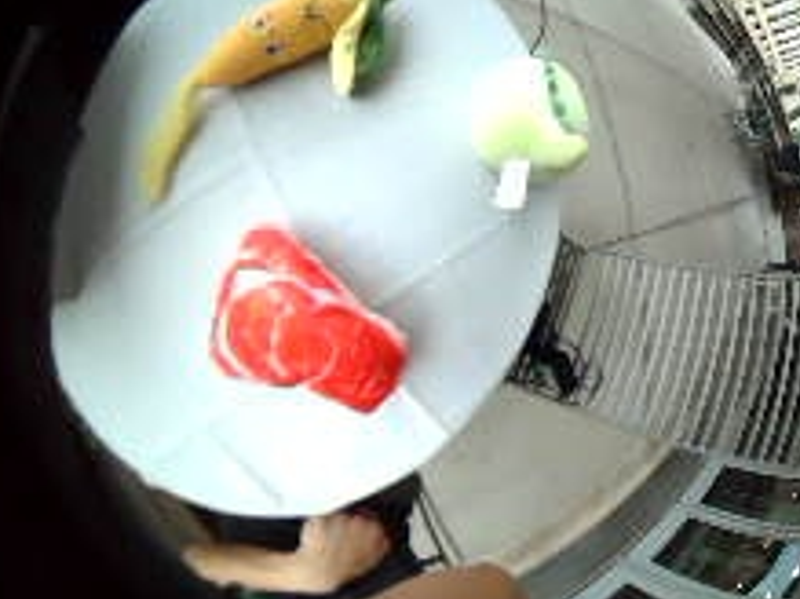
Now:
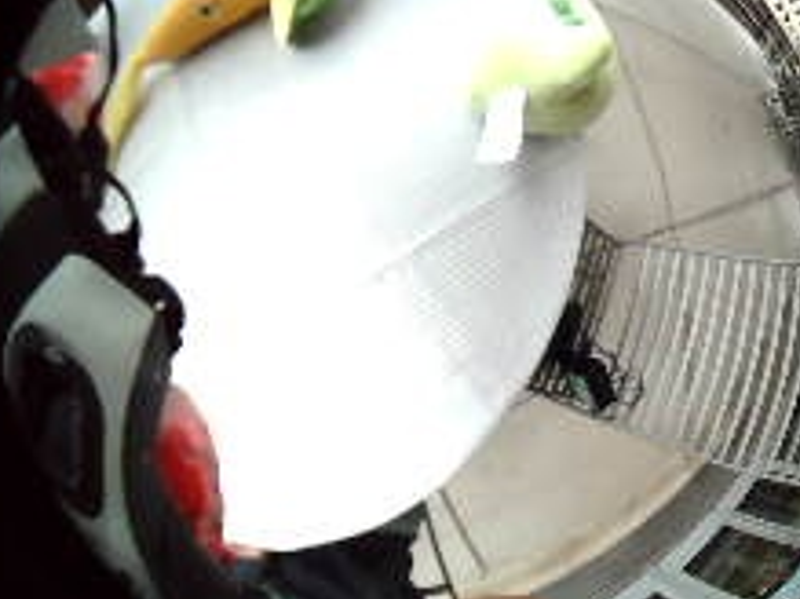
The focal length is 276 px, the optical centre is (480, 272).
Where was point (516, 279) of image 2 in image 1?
[510, 283]
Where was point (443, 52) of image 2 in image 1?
[465, 116]
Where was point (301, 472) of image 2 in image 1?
[352, 430]
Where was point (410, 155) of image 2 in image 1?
[443, 196]
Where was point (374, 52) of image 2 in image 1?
[415, 112]
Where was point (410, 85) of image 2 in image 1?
[442, 143]
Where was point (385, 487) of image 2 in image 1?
[415, 437]
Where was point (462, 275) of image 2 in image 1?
[475, 280]
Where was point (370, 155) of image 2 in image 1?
[416, 195]
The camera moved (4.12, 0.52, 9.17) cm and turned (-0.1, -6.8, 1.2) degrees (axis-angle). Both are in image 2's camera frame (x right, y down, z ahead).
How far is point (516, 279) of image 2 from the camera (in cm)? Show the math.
In image 1: (510, 283)
Lens distortion: small
Without the rotation = (510, 283) rotated by (0.1, 6.8, -1.2) degrees = (544, 282)
Parallax in x = 544 - 516 = 28 px
Pixels from centre = 544 - 480 = 64 px
Depth = (focal length * move right - pixels from centre * move ahead) / parallax = (276 * 4.12 - 64 * 9.17) / 28 = (1137.12 - 586.88) / 28 = 550.24 / 28 = 19.7 cm
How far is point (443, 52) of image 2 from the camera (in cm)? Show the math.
In image 1: (465, 116)
Lens distortion: too large to triangulate
Depth ~ 17.9 cm
